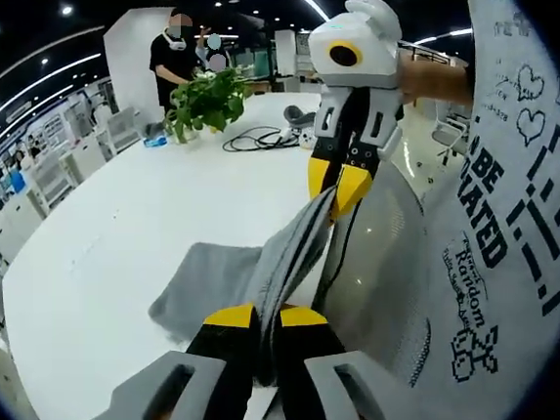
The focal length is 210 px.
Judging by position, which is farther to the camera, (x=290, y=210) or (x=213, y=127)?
(x=213, y=127)

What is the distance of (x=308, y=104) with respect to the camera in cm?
127.6

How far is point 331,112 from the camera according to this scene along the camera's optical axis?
0.604 feet

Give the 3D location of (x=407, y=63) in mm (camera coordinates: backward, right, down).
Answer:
(-150, 139, -159)

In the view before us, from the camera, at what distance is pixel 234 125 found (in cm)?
97.5

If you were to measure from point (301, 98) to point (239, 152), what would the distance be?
3.353 ft

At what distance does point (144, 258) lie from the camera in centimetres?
37.6

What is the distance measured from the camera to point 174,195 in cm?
54.5

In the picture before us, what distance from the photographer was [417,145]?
97.46 inches

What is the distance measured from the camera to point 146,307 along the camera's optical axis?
291 millimetres

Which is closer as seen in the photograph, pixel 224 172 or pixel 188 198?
pixel 188 198

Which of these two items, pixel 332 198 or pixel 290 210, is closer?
pixel 332 198

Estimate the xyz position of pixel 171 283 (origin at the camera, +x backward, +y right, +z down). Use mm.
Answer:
(-322, -195, 134)

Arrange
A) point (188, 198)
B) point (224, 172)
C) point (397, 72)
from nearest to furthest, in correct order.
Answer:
point (397, 72) < point (188, 198) < point (224, 172)

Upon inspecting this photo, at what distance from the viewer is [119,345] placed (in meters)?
0.223

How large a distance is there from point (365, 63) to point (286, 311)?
189 mm

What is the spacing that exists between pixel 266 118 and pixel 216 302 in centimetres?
96.3

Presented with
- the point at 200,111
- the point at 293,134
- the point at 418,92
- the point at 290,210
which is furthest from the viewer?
the point at 293,134

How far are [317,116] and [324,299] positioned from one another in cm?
26.6

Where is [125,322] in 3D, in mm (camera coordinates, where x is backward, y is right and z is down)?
(-259, -283, 209)

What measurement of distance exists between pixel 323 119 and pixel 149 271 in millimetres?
412

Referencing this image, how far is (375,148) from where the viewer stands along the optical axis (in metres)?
0.155

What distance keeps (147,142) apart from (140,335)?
38.28 inches
